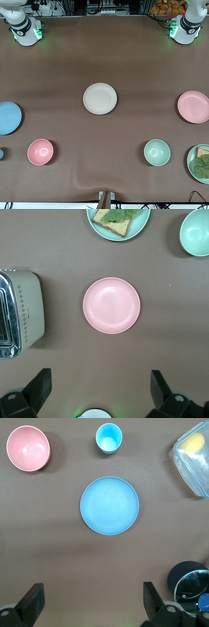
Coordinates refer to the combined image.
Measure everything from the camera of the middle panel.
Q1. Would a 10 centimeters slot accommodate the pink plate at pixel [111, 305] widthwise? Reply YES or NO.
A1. NO

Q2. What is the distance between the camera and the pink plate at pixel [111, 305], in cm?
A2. About 60.7 centimeters from the camera.

